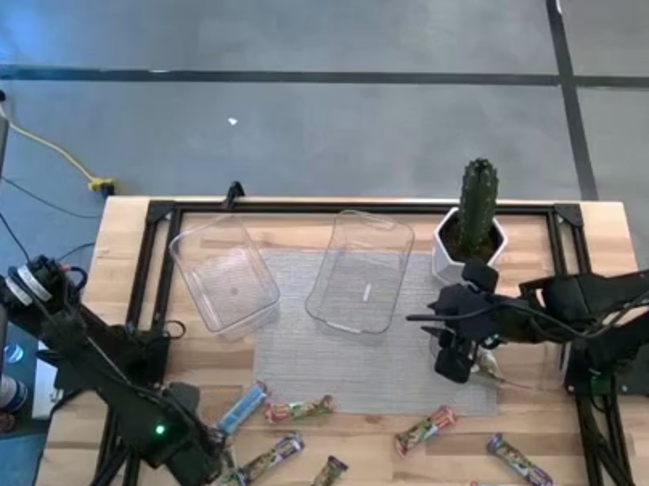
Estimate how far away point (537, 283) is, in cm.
67.6
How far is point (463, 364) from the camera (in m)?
0.76
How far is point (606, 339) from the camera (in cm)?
89.2
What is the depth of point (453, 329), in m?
0.71
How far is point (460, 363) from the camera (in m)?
0.76
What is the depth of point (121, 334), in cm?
89.5
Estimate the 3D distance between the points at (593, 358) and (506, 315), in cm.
37.8
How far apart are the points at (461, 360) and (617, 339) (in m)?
0.32
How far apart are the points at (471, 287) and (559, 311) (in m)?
0.17
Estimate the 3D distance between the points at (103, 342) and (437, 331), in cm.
55.3
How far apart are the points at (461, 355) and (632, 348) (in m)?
0.34
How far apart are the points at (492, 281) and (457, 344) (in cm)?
11.8
